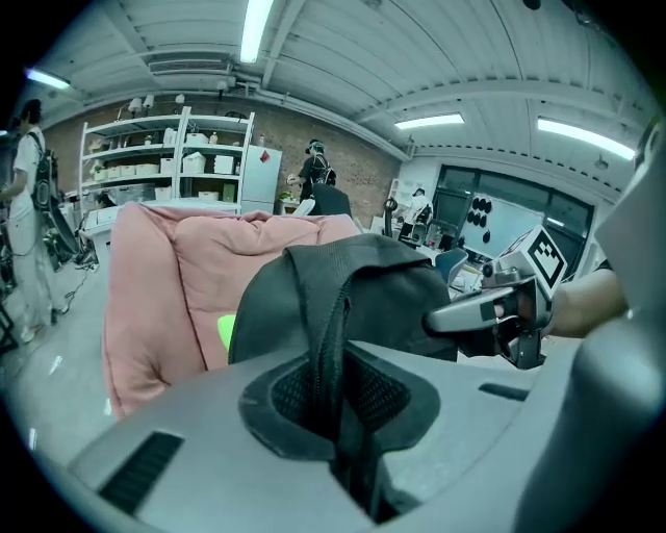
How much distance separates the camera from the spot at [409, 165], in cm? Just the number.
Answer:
384.4
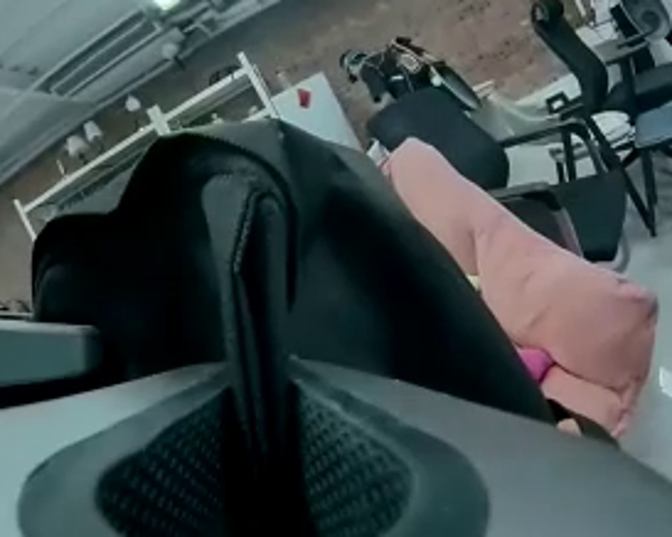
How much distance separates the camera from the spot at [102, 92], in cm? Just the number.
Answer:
332.3
